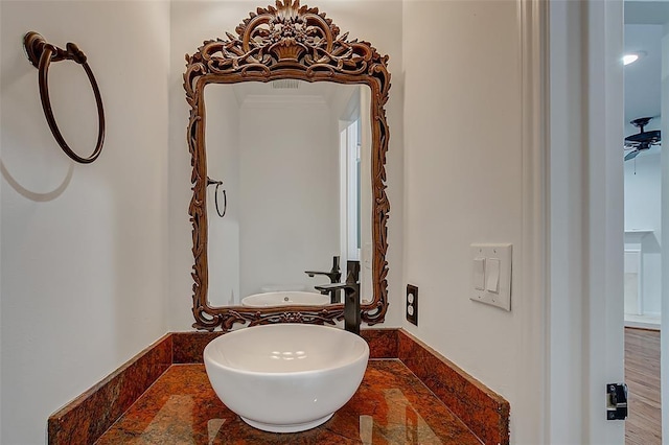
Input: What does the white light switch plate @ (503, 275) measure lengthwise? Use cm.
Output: 11.2 cm.
